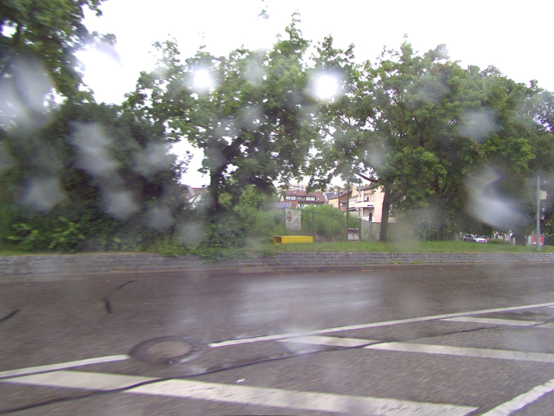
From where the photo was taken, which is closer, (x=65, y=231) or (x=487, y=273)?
(x=65, y=231)

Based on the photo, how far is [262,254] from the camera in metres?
8.84

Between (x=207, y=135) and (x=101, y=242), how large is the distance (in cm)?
347

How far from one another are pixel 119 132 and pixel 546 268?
1321 cm

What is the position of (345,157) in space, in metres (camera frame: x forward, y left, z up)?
(13.95, -2.76, 1.97)

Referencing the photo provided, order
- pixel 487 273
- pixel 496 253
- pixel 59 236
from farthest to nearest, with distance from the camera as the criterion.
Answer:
pixel 496 253 → pixel 487 273 → pixel 59 236

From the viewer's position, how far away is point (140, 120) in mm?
8157

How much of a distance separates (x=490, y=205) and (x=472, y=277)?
53.4 feet

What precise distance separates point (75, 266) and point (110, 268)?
67cm

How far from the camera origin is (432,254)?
1149cm

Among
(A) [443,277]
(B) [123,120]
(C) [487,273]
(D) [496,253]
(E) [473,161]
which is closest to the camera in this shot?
(B) [123,120]

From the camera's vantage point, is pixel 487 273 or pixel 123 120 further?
pixel 487 273

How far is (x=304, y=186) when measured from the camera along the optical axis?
14.6 m

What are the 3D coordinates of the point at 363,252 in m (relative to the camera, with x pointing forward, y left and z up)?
(10.25, -2.56, -1.28)

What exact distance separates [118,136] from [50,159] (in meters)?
1.51

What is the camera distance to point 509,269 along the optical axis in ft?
35.2

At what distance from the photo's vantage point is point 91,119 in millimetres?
7900

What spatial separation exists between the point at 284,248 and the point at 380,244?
3.86m

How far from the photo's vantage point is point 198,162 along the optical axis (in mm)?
8664

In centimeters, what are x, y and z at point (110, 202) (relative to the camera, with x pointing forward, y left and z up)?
(798, 396, 13)

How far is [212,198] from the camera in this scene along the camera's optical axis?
382 inches

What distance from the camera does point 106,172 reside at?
767cm

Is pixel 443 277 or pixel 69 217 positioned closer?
pixel 69 217
